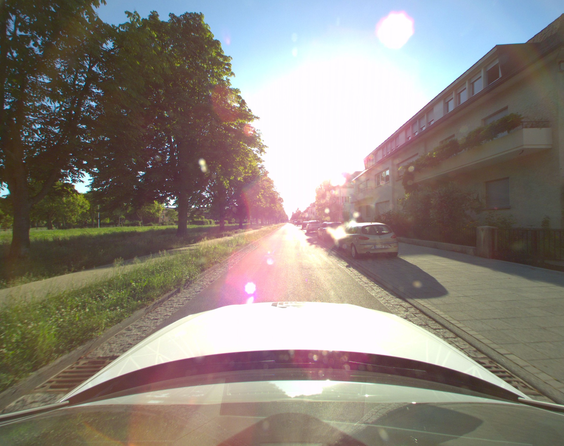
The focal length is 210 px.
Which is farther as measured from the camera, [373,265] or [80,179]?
[80,179]

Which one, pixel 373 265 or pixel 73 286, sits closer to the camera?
pixel 73 286

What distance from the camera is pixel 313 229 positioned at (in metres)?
26.4

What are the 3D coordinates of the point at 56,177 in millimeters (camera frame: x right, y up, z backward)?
(-9707, 1841, -8945)

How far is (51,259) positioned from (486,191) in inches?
713

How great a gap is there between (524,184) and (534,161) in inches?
34.4

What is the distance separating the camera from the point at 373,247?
7866 mm

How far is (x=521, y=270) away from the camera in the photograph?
214 inches

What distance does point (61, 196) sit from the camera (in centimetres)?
936

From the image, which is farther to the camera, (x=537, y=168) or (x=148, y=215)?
(x=148, y=215)

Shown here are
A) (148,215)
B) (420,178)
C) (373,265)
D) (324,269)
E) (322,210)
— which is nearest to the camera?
(324,269)

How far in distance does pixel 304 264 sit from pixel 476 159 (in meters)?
9.59

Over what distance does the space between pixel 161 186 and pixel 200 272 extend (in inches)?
310

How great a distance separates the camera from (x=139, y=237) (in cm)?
1502

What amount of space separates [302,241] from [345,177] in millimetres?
31666

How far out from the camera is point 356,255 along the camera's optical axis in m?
8.29

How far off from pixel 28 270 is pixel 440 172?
17.4 metres

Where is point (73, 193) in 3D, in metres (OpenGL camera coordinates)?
(-9.80, 1.30, -9.74)

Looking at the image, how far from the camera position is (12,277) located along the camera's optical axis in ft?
16.5

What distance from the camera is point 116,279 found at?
192 inches

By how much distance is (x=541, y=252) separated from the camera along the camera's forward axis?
6959 mm

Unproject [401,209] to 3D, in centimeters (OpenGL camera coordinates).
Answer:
(704, 71, -1283)

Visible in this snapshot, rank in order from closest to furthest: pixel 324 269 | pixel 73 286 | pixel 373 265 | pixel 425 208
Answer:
1. pixel 73 286
2. pixel 324 269
3. pixel 373 265
4. pixel 425 208
